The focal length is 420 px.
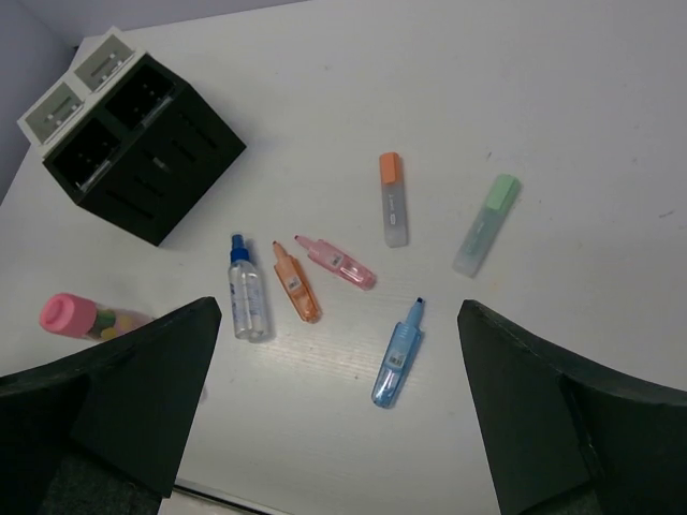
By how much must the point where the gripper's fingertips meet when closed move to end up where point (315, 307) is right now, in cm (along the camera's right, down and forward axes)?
(-3.6, 3.9, 31.4)

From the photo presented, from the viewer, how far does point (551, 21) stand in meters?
0.51

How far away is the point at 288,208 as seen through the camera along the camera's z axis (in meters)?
0.53

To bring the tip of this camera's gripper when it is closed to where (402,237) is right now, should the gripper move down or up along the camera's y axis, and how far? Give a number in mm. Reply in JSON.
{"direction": "up", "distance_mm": 38}

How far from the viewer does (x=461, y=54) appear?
21.06 inches

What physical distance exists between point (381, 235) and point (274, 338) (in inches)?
6.60

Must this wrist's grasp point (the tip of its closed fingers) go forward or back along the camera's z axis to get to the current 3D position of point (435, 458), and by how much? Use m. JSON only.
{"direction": "forward", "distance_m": 0.232}

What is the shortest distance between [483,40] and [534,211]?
0.25m

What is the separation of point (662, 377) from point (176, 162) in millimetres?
556

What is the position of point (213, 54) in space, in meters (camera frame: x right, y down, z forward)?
(-0.232, -0.332, 0.692)

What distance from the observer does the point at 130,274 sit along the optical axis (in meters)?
0.57

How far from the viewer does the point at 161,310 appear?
53.7 cm

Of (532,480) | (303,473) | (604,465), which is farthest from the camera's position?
(303,473)

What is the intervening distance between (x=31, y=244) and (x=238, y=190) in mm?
377

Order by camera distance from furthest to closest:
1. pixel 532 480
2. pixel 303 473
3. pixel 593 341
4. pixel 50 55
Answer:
pixel 50 55 > pixel 303 473 > pixel 593 341 > pixel 532 480

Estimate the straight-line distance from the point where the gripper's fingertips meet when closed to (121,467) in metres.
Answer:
0.08

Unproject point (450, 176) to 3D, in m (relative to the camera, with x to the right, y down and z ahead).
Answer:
(0.110, -0.088, 0.477)

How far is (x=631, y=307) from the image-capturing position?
374mm

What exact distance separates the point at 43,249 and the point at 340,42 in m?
0.56

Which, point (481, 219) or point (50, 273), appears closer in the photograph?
point (481, 219)

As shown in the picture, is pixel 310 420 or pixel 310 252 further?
pixel 310 252

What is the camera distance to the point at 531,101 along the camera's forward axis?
479 millimetres

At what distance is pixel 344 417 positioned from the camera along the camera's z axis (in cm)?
42.0

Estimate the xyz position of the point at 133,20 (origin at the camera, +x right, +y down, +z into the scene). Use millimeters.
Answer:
(-415, -442, 788)

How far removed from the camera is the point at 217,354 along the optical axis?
0.49 m

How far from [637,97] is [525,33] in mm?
156

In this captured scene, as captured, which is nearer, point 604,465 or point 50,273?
point 604,465
